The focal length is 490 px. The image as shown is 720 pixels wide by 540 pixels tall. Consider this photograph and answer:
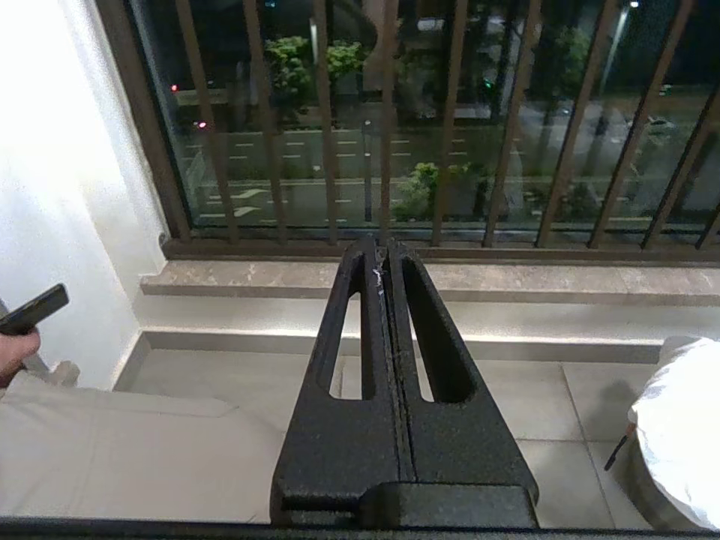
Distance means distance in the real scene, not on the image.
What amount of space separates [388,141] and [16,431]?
0.856m

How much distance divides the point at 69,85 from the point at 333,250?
0.661 m

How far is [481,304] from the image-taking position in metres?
1.259

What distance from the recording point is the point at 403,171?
1.125 meters

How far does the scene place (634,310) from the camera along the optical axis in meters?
1.249

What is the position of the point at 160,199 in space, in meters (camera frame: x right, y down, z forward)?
(-0.497, -0.176, 1.201)

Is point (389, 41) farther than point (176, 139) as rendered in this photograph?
No

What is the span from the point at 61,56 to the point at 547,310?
1209mm

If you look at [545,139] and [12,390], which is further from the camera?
[545,139]

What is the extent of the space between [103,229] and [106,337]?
0.279 metres

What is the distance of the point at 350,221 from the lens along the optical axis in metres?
1.228

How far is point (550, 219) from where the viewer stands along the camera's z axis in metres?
1.180

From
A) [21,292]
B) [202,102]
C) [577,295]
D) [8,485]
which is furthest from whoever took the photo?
[577,295]

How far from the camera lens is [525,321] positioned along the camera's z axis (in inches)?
50.86

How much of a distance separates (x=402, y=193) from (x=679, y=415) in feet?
2.264

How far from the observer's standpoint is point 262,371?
1353mm

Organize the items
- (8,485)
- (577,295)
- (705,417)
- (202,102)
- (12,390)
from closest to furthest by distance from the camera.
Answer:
1. (8,485)
2. (12,390)
3. (705,417)
4. (202,102)
5. (577,295)

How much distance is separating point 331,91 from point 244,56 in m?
0.185

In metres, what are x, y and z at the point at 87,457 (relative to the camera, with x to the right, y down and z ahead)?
(-0.237, 0.163, 0.412)

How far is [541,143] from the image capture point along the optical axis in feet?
3.511

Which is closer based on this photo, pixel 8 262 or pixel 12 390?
pixel 12 390

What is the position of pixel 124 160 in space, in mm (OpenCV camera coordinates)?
(-521, -243, 1062)

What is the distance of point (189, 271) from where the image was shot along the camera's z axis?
1248 mm
